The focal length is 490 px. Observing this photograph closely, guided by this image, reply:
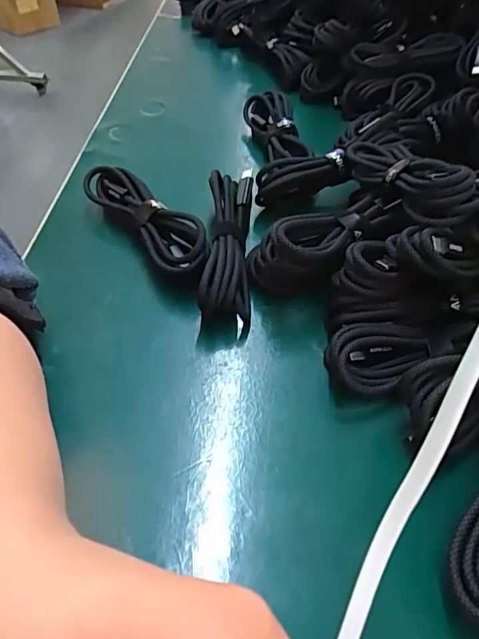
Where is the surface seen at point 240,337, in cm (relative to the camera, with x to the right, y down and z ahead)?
(0.1, 1.0, 26.5)

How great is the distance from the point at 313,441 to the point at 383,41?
1.300 ft

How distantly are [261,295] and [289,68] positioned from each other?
0.854 ft

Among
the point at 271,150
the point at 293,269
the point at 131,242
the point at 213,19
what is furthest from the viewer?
the point at 213,19

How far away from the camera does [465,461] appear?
0.22m

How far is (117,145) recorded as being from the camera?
1.270 ft

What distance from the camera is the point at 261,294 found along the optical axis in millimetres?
285

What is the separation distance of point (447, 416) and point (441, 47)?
42.8 cm

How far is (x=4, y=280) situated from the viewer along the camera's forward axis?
20.5cm

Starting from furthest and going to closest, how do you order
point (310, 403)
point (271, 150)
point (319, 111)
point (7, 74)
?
point (7, 74) → point (319, 111) → point (271, 150) → point (310, 403)

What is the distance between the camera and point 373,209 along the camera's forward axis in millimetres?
285

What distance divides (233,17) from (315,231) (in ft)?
1.25

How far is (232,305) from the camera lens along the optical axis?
25.5 cm

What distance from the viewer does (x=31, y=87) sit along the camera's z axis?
6.610 ft

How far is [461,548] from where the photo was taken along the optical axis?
7.00 inches

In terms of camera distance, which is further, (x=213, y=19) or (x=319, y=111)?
(x=213, y=19)

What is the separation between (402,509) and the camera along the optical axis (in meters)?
0.12

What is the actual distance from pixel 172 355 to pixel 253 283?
0.07 metres

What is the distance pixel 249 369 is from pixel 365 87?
30.4 centimetres

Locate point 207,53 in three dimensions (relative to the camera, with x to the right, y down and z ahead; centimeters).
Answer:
(-3.6, -29.9, 55.1)

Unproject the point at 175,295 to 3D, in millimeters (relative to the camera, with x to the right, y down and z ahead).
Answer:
(-35, -13, 273)

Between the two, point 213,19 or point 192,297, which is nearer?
point 192,297

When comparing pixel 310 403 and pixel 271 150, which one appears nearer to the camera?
pixel 310 403
